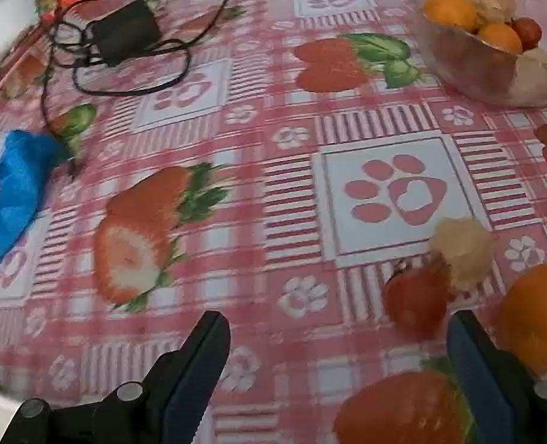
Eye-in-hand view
For the log: distance between the tablecloth near (251, 125) and the point at (152, 122)? Somewhere around 7.9 centimeters.
How much farther away does the tablecloth near (251, 125) sit than the point at (211, 340)? Just about 11.3 centimeters.
Check whether the point at (345, 405) lies at a greater depth than the point at (152, 122). Reply YES or NO. NO
Estimate the distance between the camera and the point at (461, 247). Close to 11.9 centimeters.
does the point at (424, 33) sit further than 8 centimeters away from the lens
Reply YES or NO. YES
Between the point at (211, 340) and the point at (424, 33), how far is it? They're about 19.2 centimeters apart.
Camera-wise, the point at (411, 309) or the point at (173, 400), which is closer? The point at (173, 400), it seems.
